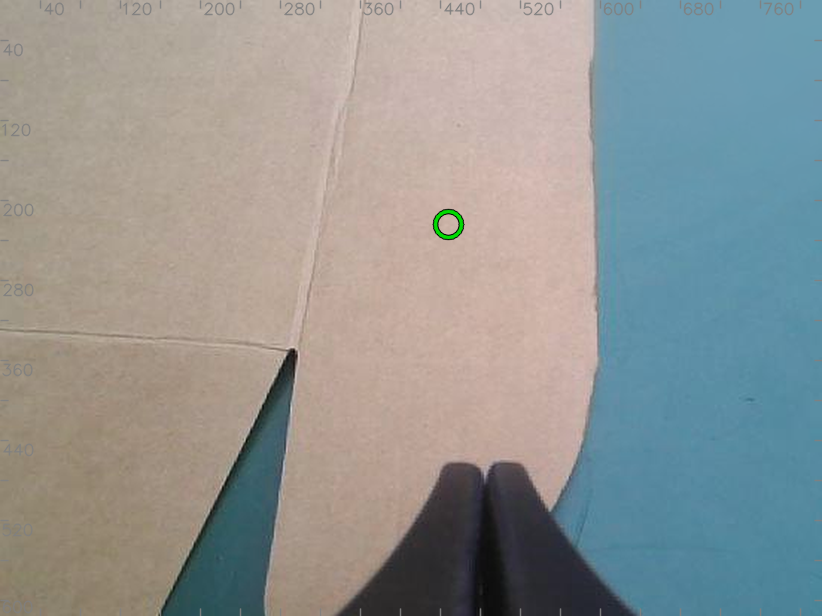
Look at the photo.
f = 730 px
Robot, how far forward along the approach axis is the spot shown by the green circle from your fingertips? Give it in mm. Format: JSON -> {"answer_mm": 150}
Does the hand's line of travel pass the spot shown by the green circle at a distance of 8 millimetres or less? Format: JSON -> {"answer": false}
